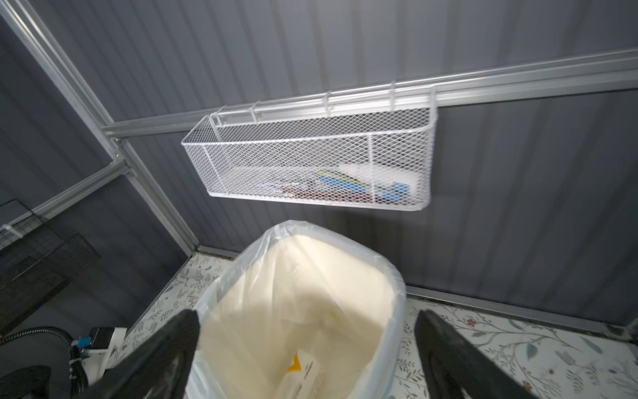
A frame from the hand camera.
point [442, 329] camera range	3.1 inches
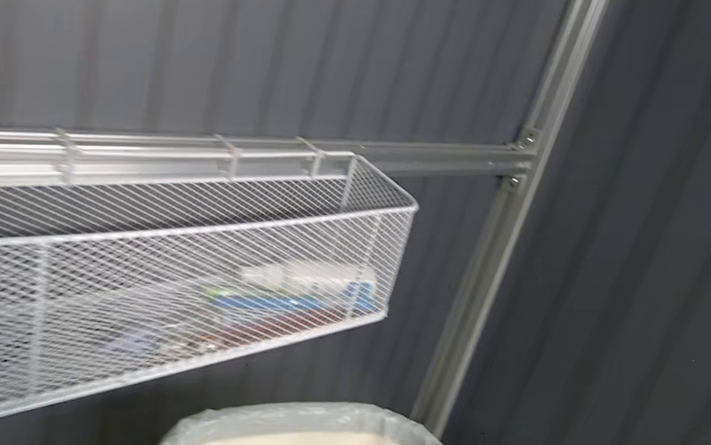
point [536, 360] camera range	34.4 inches
